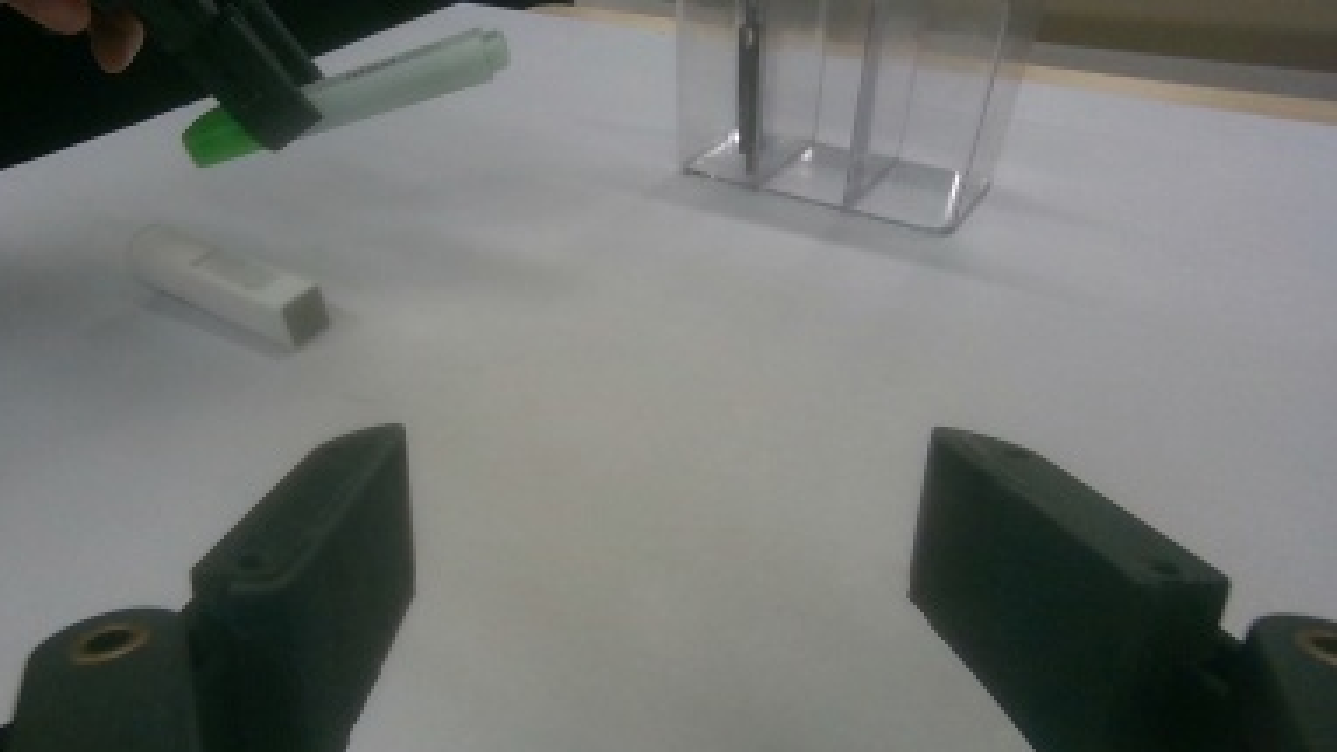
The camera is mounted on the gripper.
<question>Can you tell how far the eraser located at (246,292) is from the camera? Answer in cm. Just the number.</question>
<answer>26.8</answer>
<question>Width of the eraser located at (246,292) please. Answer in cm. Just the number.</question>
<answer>2.2</answer>
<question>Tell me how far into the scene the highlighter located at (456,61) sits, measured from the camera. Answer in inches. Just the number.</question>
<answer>10.5</answer>
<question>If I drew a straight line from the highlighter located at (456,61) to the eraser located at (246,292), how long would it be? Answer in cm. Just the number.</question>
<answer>11.0</answer>
